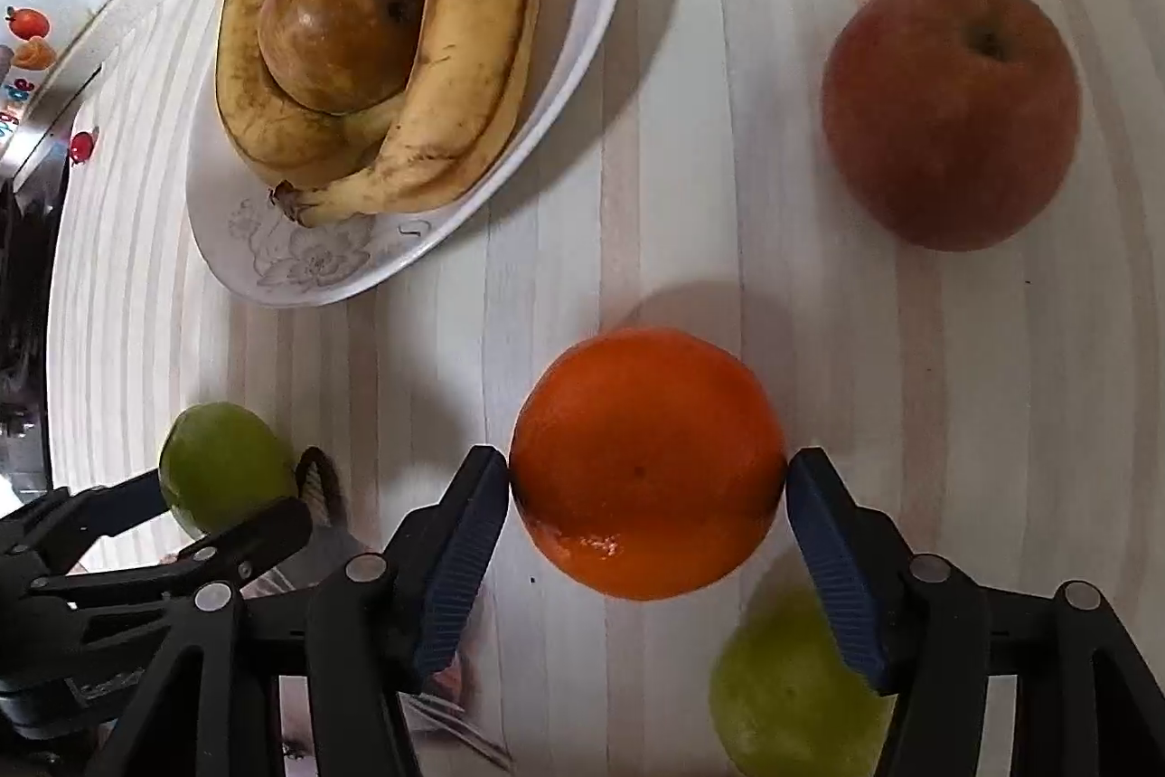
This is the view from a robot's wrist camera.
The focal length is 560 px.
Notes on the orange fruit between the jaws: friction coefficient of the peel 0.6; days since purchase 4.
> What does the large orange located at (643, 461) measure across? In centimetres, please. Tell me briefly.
Something like 5.8 cm.
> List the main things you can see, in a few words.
Orange, apples, bananas, plate, green fruits, gripper jaws
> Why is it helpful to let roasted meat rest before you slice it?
Resting helps the meat hold on to its juices, so it stays moist when it is sliced.
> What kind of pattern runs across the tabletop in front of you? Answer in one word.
Stripes
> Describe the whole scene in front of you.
A round orange fruit sits between your black gripper's jaws above a pale table. A plate holding bananas and a reddish-brown round fruit is at the upper left, and a red apple is at the upper right. Two green fruits are lower down, one of them between the jaws of another black gripper at the left.
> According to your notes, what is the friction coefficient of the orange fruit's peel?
The friction coefficient of the peel is 0.6.
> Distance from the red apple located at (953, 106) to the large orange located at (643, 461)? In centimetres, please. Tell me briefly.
Just about 9.1 cm.
